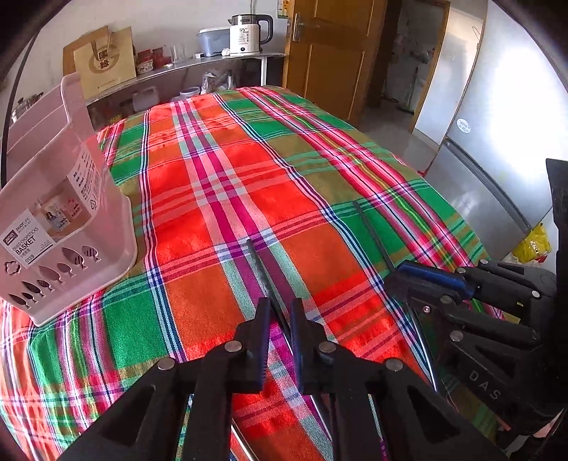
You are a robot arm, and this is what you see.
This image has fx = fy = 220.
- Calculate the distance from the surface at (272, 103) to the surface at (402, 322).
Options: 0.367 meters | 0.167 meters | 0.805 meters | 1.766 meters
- 0.367 meters
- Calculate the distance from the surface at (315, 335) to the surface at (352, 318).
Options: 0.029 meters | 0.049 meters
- 0.049 meters
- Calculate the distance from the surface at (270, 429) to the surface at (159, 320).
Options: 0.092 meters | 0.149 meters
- 0.092 meters
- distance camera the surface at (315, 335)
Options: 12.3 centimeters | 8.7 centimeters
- 8.7 centimeters
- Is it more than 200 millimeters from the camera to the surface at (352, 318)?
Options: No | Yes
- No
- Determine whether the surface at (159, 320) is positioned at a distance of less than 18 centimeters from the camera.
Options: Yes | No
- Yes
